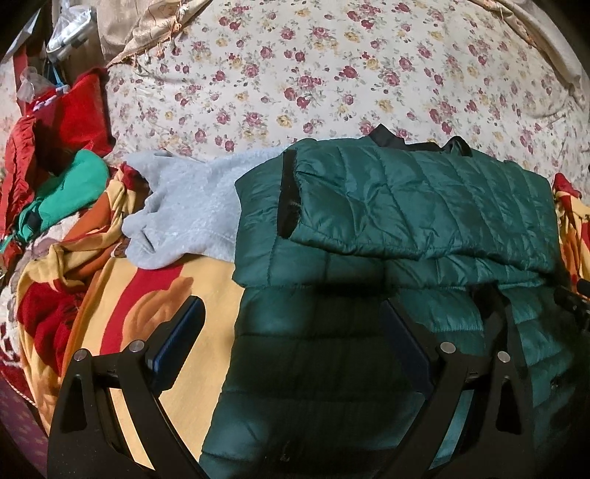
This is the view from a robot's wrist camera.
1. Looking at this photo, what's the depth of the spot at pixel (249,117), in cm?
About 36.0 cm.
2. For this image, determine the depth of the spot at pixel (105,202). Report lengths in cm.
Somewhere near 29.6 cm.
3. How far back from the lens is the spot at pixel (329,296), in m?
Roughly 0.174 m from the viewpoint.
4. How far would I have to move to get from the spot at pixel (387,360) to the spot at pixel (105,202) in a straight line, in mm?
roughly 453 mm
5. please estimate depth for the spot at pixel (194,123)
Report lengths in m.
Roughly 0.378 m.
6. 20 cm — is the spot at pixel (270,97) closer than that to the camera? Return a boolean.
False
